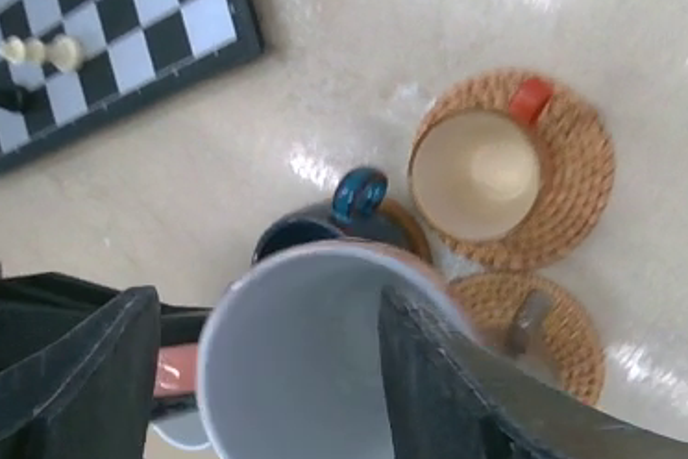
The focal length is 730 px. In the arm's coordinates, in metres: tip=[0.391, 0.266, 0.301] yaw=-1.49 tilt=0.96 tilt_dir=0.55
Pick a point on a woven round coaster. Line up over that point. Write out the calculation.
Woven round coaster: pixel (576, 193)
Where the gripper would land: (350, 273)
Error right in the picture ≈ 0.008 m
Error up in the picture ≈ 0.012 m
Picture right, in the arm's axes = (cos(yaw), sin(yaw)) = (cos(-1.49), sin(-1.49)) = (0.081, -0.997)
Picture up, in the arm's axes = (-sin(yaw), cos(yaw)) = (0.997, 0.081)
Move = error right * picture right + error up * picture up = 0.008 * (0.081, -0.997) + 0.012 * (0.997, 0.081) = (0.013, -0.007) m
Target = tip + move = (0.391, 0.266) + (0.013, -0.007) = (0.404, 0.259) m
Distance to move = sqrt(0.013^2 + (-0.007)^2) = 0.015 m
Lined up before the move (within 0.02 m)? 0.015 < 0.02, so yes
